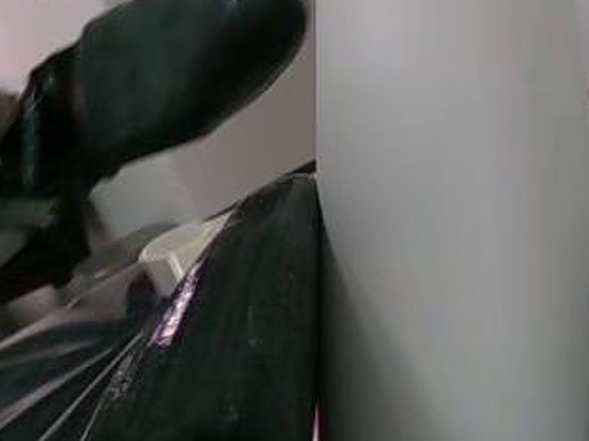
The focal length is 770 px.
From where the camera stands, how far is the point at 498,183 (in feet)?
0.25

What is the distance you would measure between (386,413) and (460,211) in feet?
0.07

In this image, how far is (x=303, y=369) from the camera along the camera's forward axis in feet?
0.25

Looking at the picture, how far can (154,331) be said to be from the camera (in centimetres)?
7.0

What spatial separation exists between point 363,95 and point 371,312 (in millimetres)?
23

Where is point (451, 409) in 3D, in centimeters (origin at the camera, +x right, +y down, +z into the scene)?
(1.5, 1.7, 7.2)

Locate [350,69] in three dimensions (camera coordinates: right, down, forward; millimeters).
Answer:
(6, -17, 85)

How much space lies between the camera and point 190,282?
0.246 feet

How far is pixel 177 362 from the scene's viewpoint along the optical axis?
0.06 meters

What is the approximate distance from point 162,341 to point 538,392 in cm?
3.4

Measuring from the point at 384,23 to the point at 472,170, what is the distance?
0.02 meters

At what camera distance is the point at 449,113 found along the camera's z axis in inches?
3.07

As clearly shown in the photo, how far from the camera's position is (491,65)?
0.257 feet

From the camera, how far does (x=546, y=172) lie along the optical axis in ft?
0.25

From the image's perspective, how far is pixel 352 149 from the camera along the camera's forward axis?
3.27 inches

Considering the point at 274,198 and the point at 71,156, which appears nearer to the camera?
the point at 274,198

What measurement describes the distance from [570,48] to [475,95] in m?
0.01

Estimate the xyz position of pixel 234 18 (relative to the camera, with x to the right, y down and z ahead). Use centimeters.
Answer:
(-1.0, -3.3, 12.6)
